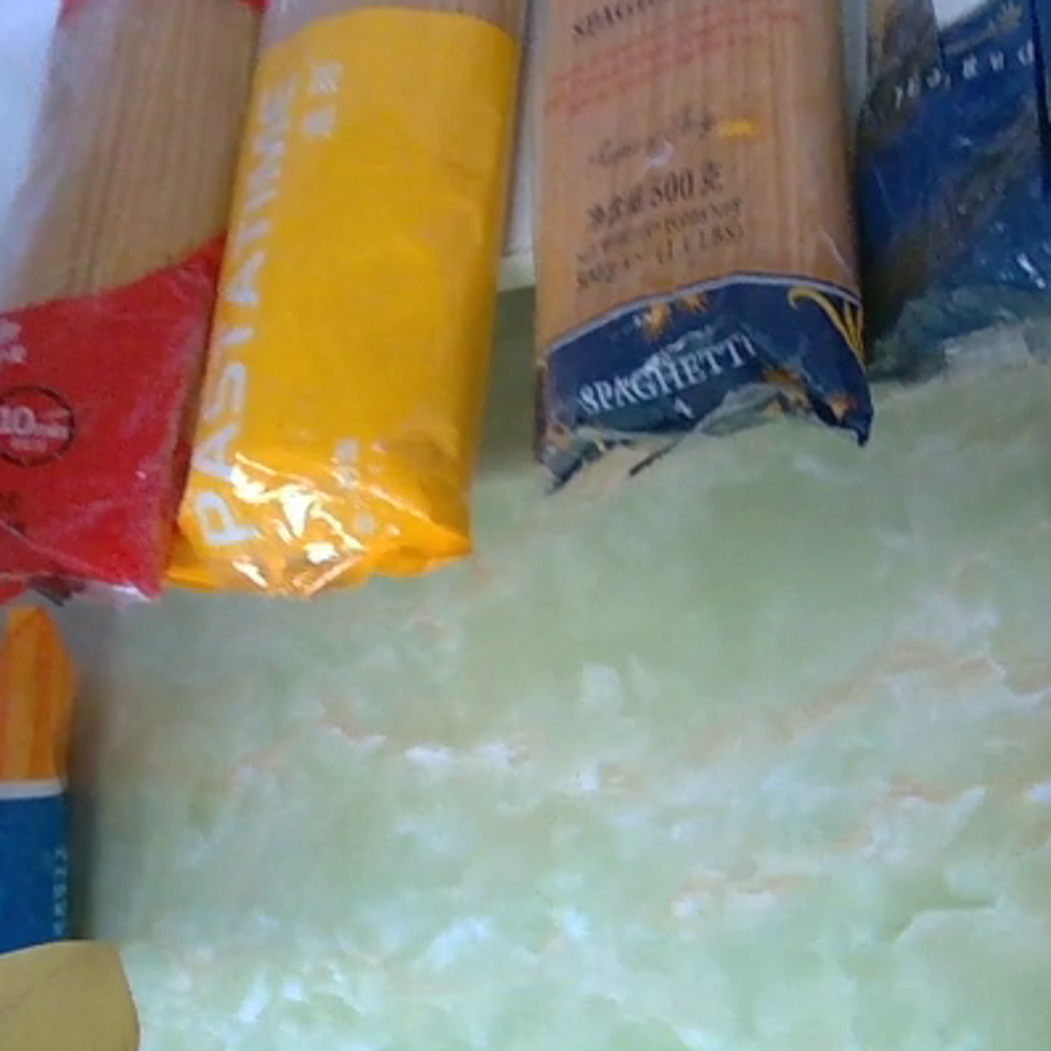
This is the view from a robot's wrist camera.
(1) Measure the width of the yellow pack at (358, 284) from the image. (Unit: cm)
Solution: 6.8
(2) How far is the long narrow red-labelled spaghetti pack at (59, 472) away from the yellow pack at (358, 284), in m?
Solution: 0.092
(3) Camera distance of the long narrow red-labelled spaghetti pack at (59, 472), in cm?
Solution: 26.2
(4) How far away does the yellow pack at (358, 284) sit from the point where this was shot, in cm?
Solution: 25.3
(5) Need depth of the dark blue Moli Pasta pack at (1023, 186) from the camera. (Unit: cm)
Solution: 18.7
